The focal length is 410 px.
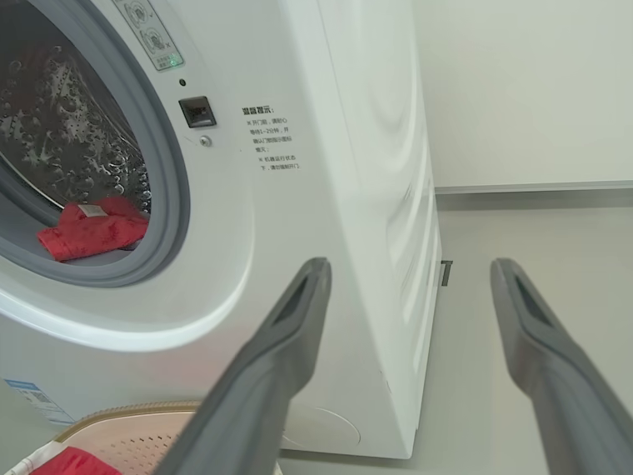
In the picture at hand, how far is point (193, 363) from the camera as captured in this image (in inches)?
16.62

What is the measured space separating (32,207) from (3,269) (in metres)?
0.074

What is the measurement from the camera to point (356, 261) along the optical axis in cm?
30.1

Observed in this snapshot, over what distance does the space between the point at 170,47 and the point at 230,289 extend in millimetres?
182

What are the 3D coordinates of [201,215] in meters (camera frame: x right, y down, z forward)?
(-0.089, -0.016, 0.337)

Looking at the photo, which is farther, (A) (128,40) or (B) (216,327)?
(B) (216,327)

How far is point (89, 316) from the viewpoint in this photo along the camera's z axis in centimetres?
45.5

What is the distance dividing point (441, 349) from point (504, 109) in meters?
0.469

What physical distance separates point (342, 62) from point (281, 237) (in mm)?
129

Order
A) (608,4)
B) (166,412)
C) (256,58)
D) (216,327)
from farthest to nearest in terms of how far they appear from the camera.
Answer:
1. (608,4)
2. (166,412)
3. (216,327)
4. (256,58)

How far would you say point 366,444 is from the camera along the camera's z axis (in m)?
0.438

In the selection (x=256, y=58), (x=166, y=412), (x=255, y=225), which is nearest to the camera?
(x=256, y=58)

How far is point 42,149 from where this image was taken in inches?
21.47

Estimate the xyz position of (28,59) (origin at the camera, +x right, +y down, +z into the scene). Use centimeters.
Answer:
(-33.4, -20.7, 54.4)

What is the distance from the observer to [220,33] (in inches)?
9.43

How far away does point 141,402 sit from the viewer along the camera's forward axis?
50.4cm

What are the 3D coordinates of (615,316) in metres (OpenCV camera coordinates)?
(0.451, 0.118, 0.547)

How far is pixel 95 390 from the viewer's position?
518 millimetres

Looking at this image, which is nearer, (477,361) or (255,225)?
(255,225)

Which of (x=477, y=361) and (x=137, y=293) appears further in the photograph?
(x=477, y=361)

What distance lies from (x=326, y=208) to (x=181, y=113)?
0.113 meters

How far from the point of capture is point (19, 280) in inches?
18.14

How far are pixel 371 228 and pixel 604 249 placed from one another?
58.5 cm
